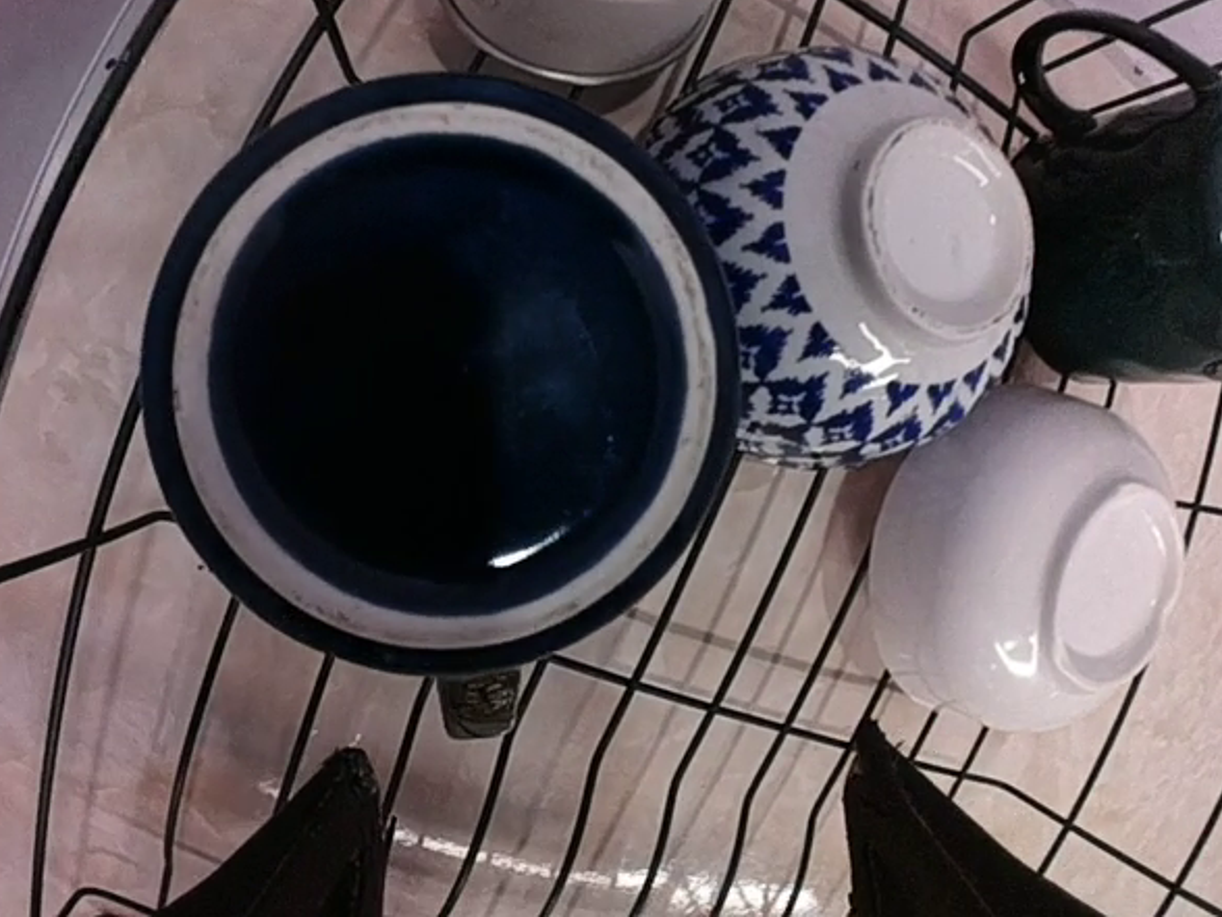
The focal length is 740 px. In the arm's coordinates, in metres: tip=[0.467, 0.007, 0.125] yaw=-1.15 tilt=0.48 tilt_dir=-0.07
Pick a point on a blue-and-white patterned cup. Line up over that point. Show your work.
Blue-and-white patterned cup: pixel (865, 219)
Spot straight below the gripper: (513, 587)
Gap right in the image: about 0.061 m
Gap up in the image: about 0.088 m
Image right, in the arm's axes = (cos(yaw), sin(yaw)) = (cos(-1.15), sin(-1.15)) = (0.408, -0.913)
Image up, in the arm's axes = (-sin(yaw), cos(yaw)) = (0.913, 0.408)
Move = gap right * image right + gap up * image up = 0.061 * (0.408, -0.913) + 0.088 * (0.913, 0.408) = (0.105, -0.020) m
Goal = tip + move = (0.467, 0.007) + (0.105, -0.020) = (0.572, -0.013) m
Length of the move = sqrt(0.105^2 + (-0.020)^2) = 0.107 m
Already lined up (within 0.02 m)? 0.107 >= 0.02, so no
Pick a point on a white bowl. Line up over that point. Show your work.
White bowl: pixel (1027, 541)
Spot straight below the gripper: (513, 587)
Gap right in the image: about 0.120 m
Gap up in the image: about 0.015 m
Image right, in the arm's axes = (cos(yaw), sin(yaw)) = (cos(-1.15), sin(-1.15)) = (0.408, -0.913)
Image up, in the arm's axes = (-sin(yaw), cos(yaw)) = (0.913, 0.408)
Move = gap right * image right + gap up * image up = 0.120 * (0.408, -0.913) + 0.015 * (0.913, 0.408) = (0.063, -0.103) m
Goal = tip + move = (0.467, 0.007) + (0.063, -0.103) = (0.530, -0.096) m
Length of the move = sqrt(0.063^2 + (-0.103)^2) = 0.121 m
Already lined up (within 0.02 m)? 0.121 >= 0.02, so no
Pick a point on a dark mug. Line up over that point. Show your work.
Dark mug: pixel (1148, 198)
Spot straight below the gripper: (513, 587)
Gap right in the image: about 0.149 m
Gap up in the image: about 0.102 m
Image right, in the arm's axes = (cos(yaw), sin(yaw)) = (cos(-1.15), sin(-1.15)) = (0.408, -0.913)
Image up, in the arm's axes = (-sin(yaw), cos(yaw)) = (0.913, 0.408)
Move = gap right * image right + gap up * image up = 0.149 * (0.408, -0.913) + 0.102 * (0.913, 0.408) = (0.154, -0.094) m
Goal = tip + move = (0.467, 0.007) + (0.154, -0.094) = (0.621, -0.087) m
Length of the move = sqrt(0.154^2 + (-0.094)^2) = 0.180 m
Already lined up (within 0.02 m)? 0.180 >= 0.02, so no
